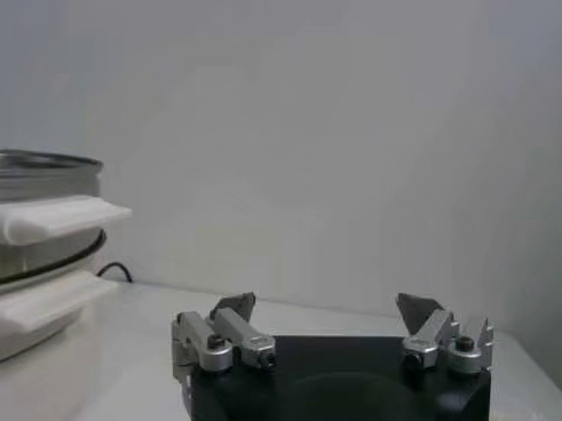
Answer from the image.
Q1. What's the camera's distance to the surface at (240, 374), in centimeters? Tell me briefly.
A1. 14.2 cm or so.

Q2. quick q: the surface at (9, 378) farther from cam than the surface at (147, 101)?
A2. No

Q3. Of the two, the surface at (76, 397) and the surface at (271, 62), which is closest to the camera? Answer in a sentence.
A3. Pretty sure it's the surface at (76, 397).

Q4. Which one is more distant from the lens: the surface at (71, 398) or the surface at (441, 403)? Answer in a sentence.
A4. The surface at (71, 398), it's more distant.

